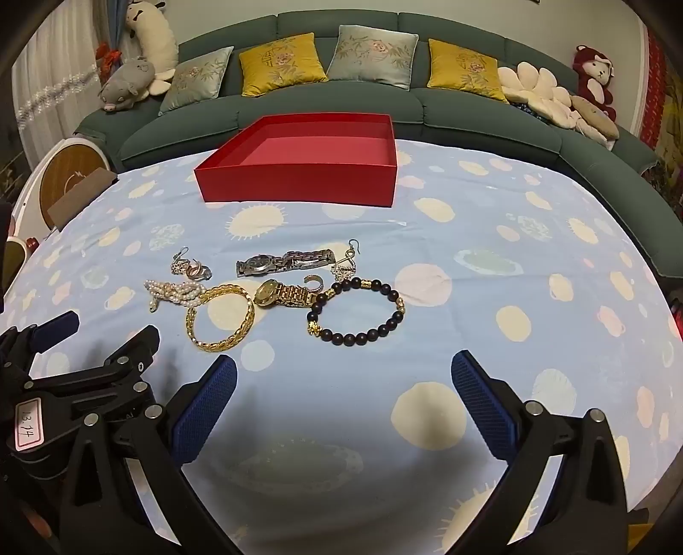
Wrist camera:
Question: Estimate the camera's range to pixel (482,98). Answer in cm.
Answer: I'd say 86.3cm.

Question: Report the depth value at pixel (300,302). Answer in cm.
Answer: Pixel (300,302) sits about 19.2cm away.

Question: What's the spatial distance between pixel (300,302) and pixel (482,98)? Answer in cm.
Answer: roughly 125.8cm

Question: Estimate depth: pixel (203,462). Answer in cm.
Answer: Somewhere near 11.4cm.

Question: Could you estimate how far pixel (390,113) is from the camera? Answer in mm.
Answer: Depth: 805mm.

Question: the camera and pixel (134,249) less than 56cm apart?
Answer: yes

